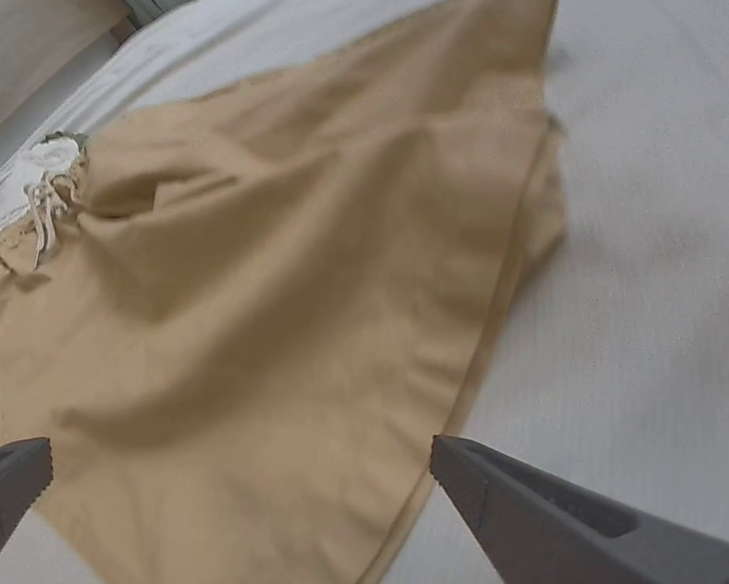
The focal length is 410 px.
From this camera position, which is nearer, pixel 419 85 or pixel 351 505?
pixel 351 505

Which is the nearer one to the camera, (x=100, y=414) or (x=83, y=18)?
(x=100, y=414)

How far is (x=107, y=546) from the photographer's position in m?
0.141

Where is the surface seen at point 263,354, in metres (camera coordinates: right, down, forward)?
(-0.039, 0.025, 0.157)

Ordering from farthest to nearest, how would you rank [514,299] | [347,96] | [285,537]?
[347,96], [514,299], [285,537]

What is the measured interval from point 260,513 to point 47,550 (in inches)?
4.83

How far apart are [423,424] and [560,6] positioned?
29.6cm

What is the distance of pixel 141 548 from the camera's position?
0.138 metres

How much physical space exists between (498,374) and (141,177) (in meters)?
0.226

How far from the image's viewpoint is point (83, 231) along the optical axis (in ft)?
0.849

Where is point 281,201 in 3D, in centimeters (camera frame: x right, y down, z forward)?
(-3.4, -3.7, 16.6)

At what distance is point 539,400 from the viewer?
13.0 cm

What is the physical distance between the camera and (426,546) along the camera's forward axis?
117 millimetres

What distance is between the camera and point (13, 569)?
14.1 centimetres

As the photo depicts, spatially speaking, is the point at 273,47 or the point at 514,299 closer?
the point at 514,299

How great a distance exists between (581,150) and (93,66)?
1.405 metres

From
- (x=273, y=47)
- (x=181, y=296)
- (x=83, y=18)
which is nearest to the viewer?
(x=181, y=296)

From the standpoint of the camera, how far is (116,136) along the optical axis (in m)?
0.285

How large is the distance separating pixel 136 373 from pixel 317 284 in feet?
0.303

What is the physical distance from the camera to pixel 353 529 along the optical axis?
0.412ft

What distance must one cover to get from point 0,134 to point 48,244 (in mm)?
864

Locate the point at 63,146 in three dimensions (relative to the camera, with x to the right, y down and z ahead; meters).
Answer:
(-0.392, -0.191, 0.421)

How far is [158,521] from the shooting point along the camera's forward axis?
0.144 m
